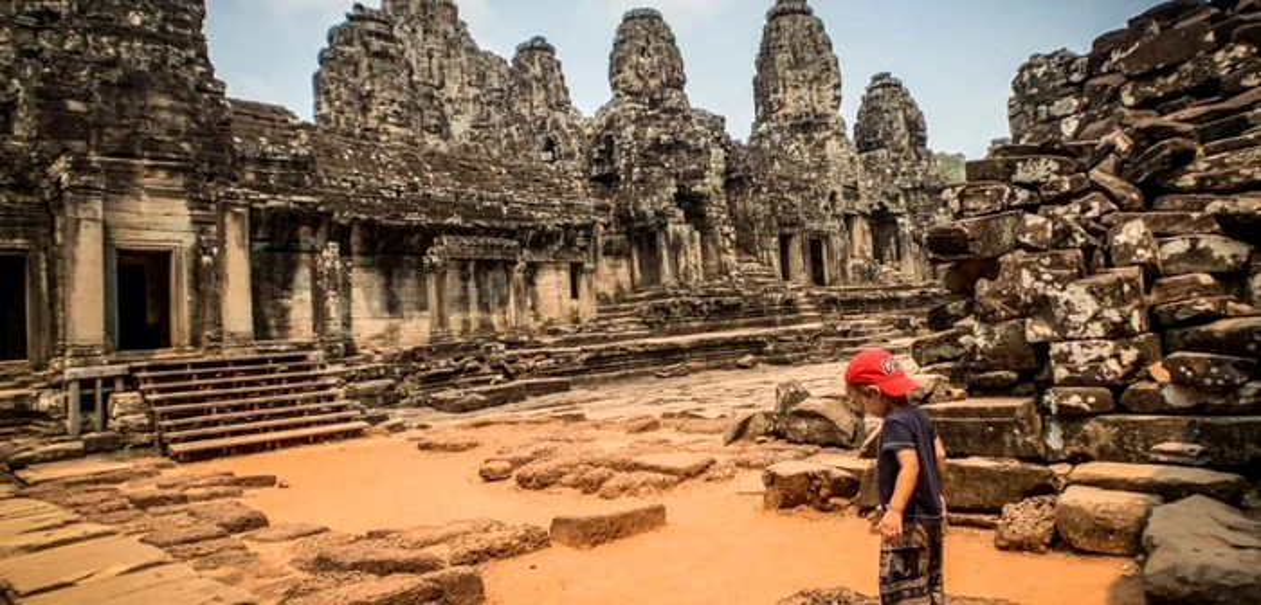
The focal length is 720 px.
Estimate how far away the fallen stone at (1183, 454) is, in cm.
423.4
